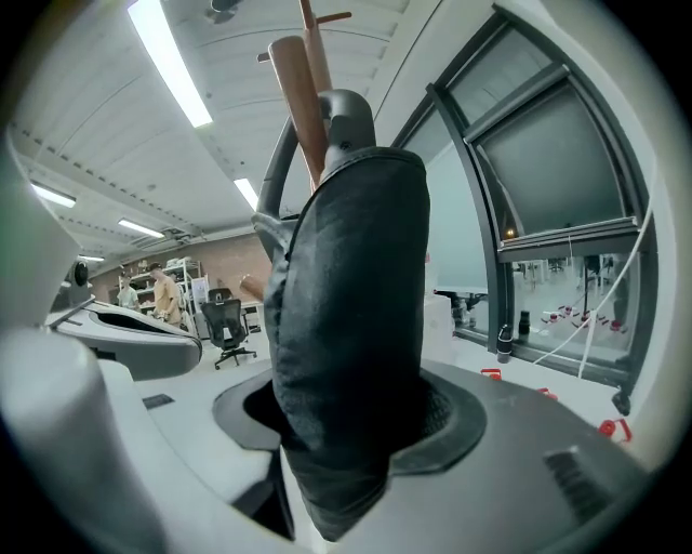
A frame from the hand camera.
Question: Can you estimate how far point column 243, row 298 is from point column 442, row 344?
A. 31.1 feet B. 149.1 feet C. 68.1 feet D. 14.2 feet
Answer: D

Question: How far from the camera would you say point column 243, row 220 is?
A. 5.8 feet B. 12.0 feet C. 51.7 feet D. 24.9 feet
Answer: B

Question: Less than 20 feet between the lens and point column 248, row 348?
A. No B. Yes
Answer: B

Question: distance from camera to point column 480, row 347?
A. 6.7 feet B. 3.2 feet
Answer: B

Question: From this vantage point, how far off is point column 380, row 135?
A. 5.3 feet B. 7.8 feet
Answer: A

